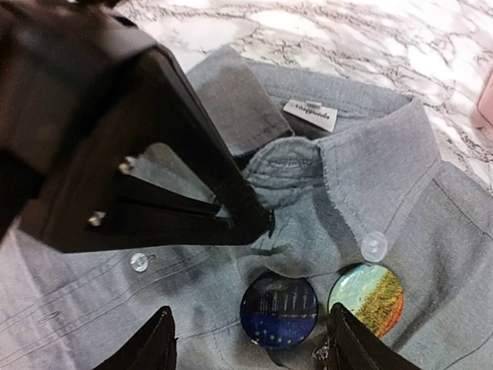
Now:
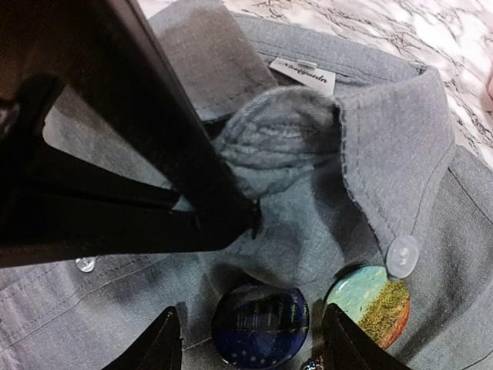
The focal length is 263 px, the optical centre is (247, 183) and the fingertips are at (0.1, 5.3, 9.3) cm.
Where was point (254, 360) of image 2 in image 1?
[273, 338]
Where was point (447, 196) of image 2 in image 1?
[435, 206]
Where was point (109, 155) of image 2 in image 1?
[162, 180]
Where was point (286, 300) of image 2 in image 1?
[299, 291]
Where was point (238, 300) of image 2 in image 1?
[261, 289]
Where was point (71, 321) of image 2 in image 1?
[122, 313]
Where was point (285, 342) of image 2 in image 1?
[298, 325]
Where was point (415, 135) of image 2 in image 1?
[391, 158]
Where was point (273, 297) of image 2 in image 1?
[288, 288]
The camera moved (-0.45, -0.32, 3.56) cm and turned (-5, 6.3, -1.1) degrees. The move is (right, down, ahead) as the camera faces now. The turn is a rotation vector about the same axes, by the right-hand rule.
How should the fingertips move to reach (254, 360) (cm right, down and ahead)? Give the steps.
Same point in image 1: (273, 338)
Lens distortion: too large to triangulate
Estimated depth ~ 9.0 cm
Right of the camera ~ 0.3 cm
Down from the camera ~ 7.1 cm
Offset = (right, down, depth) - fingertips = (0.3, 7.1, 9.0) - (0.1, 5.3, 9.3) = (0.2, 1.8, -0.3) cm
Between the fingers? maybe
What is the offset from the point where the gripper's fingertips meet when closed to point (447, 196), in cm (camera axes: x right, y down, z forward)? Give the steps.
Same point in image 1: (435, 206)
Lens distortion: large, but it has little effect on this depth
With the camera's turn undone = (435, 206) rotated by (5, -6.3, 1.1) degrees = (393, 185)
Disparity in x = 393 - 447 = -54 px
Pixels from centre = 393 - 247 = 146 px
Depth = (focal length * move right - pixels from centre * move ahead) / disparity = (263 * (-0.45) - 146 * 3.56) / (-54) = (-118.35 - 519.76) / (-54) = -638.11 / (-54) = 11.8 cm
Right of the camera ~ 11.2 cm
Down from the camera ~ 0.7 cm
Offset = (right, down, depth) - fingertips = (11.2, 0.7, 11.8) - (0.1, 5.3, 9.3) = (11.1, -4.6, 2.5) cm
Between the fingers? no
